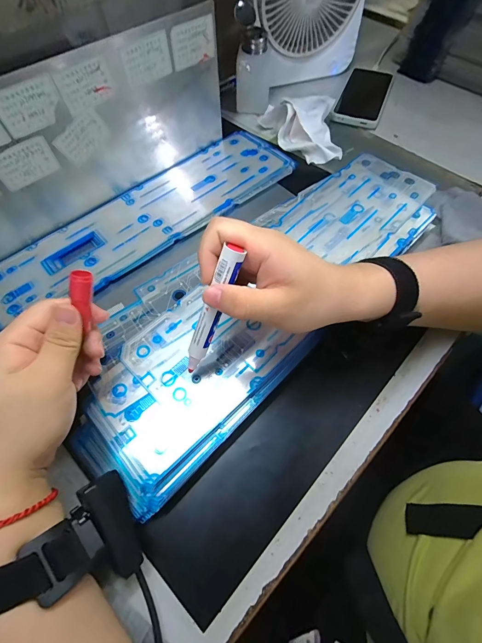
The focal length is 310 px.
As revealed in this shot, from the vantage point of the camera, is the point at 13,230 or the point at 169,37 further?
the point at 13,230

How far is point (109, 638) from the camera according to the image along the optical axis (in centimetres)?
19.0

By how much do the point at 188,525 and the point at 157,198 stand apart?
387 millimetres

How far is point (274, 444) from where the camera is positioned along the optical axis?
0.286 m

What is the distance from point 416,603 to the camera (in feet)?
0.971

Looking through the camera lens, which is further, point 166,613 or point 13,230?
point 13,230

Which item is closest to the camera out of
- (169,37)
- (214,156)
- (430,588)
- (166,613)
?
(166,613)

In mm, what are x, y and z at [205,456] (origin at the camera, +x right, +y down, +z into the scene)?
(-30, 114, 261)

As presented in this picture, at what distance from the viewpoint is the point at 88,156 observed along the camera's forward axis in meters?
0.369

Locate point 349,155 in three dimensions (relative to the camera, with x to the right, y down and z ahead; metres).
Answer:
(0.166, -0.254, 0.476)

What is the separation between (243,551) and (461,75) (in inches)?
31.30

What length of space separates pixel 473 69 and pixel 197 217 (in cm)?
56.4

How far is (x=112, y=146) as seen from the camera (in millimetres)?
394

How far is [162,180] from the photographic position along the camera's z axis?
1.465 feet

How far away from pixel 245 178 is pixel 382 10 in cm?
69.5

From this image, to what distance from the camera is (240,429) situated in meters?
0.278

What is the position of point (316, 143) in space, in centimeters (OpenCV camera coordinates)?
(11.3, -26.6, 46.5)

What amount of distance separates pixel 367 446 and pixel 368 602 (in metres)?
0.184

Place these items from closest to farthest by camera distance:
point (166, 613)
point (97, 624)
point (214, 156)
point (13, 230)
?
1. point (97, 624)
2. point (166, 613)
3. point (13, 230)
4. point (214, 156)

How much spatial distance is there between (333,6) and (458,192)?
0.371 m

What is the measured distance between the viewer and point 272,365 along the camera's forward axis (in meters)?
0.286

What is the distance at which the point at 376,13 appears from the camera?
2.351ft

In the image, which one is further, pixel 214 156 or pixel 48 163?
pixel 214 156
